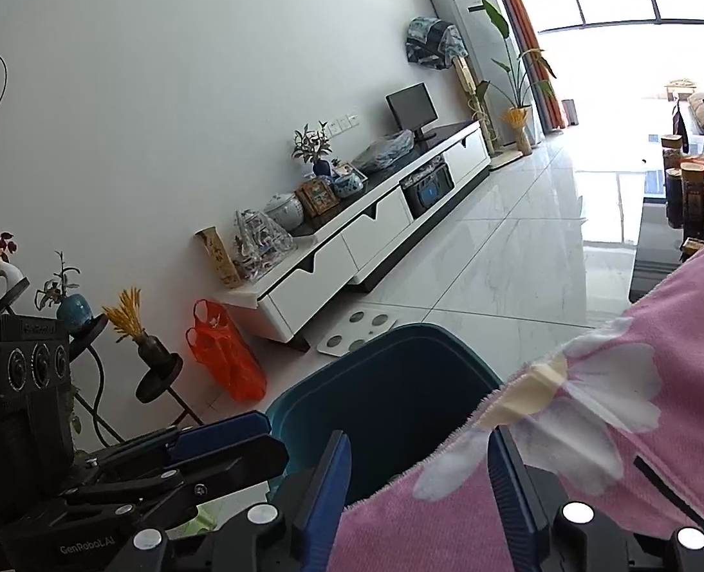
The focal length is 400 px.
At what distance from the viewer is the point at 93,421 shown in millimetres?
1159

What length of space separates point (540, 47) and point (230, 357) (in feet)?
10.483

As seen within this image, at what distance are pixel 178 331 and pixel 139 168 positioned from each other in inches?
27.95

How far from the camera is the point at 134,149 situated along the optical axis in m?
1.420

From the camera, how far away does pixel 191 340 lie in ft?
4.729

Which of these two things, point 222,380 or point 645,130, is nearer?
point 222,380

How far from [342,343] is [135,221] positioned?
39.83 inches

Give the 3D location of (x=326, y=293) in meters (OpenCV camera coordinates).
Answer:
(-0.110, 0.032, 1.709)

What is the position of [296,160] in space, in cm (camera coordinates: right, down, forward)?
(-29.6, -64.7, 196.3)

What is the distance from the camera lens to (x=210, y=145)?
64.67 inches

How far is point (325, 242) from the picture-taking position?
1.682 metres

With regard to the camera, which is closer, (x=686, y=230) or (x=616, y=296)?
(x=686, y=230)

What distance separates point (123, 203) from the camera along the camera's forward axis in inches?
55.48

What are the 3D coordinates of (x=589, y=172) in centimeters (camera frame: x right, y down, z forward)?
(142.8, -76.1, 207.3)

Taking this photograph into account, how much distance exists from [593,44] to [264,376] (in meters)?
4.510

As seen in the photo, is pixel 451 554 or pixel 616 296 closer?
pixel 451 554

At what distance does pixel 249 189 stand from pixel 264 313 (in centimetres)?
64.6

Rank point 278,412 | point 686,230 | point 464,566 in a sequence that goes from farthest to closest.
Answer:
point 686,230 → point 278,412 → point 464,566

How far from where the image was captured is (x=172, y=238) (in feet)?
5.110

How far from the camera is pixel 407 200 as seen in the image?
79.26 inches

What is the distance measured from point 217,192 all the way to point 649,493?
1.814 meters

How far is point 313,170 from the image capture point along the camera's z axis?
78.66 inches

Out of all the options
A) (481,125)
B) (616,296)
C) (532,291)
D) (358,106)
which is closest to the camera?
(616,296)
